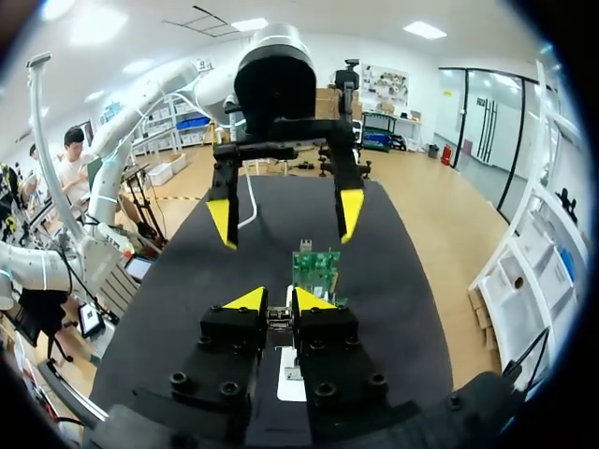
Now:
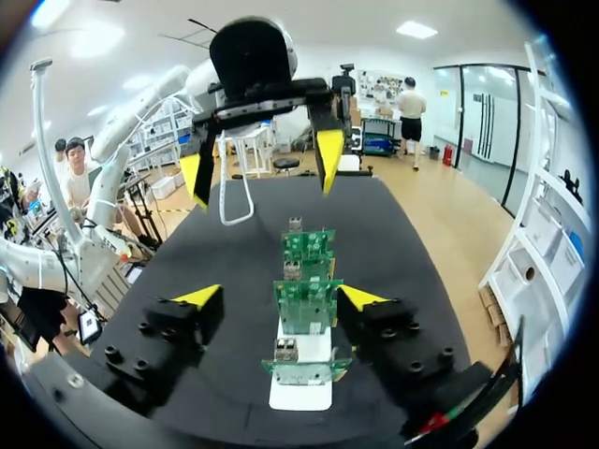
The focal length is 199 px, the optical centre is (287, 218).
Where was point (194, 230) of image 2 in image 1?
[199, 229]
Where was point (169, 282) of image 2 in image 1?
[178, 284]
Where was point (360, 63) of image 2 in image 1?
[365, 57]
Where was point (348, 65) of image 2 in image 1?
[353, 61]
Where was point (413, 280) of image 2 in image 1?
[404, 289]
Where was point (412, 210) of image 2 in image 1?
[407, 209]
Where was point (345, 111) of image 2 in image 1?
[347, 106]
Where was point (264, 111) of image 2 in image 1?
[287, 148]
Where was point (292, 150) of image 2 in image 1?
hidden
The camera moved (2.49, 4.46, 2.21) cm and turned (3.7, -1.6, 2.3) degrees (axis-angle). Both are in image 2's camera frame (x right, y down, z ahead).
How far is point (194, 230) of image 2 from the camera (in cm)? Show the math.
Same point in image 1: (199, 229)
Lens distortion: too large to triangulate
Depth by eye ≈ 52.8 cm
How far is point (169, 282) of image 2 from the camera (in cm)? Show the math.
Same point in image 1: (178, 284)
Lens distortion: too large to triangulate
Depth by eye ≈ 36.0 cm
